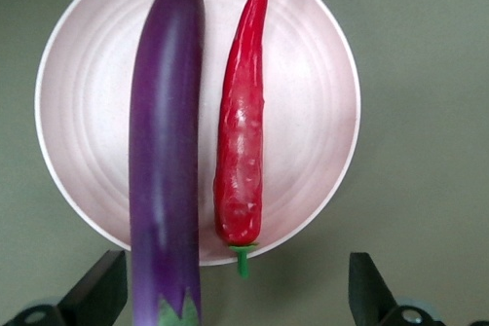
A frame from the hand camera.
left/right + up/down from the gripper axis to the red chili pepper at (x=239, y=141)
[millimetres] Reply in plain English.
To center the red chili pepper at (x=239, y=141) on the tool axis, the gripper moves 4 mm left and 42 mm up.
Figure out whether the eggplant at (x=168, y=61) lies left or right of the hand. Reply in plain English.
To center on the eggplant at (x=168, y=61), the arm must translate left.
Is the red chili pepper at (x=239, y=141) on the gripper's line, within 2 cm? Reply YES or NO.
NO
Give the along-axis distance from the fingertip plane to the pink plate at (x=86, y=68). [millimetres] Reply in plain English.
In the gripper's forward direction, the gap from the tips to the pink plate at (x=86, y=68) measures 77 mm.
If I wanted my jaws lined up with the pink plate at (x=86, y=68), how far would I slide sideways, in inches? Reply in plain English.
Measured sideways from the fingers, the position of the pink plate at (x=86, y=68) is 3.9 in left.
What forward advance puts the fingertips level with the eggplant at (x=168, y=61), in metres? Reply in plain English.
In the gripper's forward direction, the gap from the tips to the eggplant at (x=168, y=61) measures 0.042 m.
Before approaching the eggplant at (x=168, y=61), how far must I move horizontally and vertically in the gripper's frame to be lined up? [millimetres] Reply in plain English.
To center the eggplant at (x=168, y=61) on the tool axis, the gripper moves 40 mm left and 88 mm up.
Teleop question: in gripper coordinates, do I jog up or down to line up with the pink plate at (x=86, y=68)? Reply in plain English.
In the gripper frame, pointing straight at the pink plate at (x=86, y=68) requires the gripper to move up.
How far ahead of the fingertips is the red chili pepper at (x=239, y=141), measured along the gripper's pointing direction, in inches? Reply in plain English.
The forward offset of the red chili pepper at (x=239, y=141) from the gripper's fingertips along the gripper's pointing direction is 2.6 in.
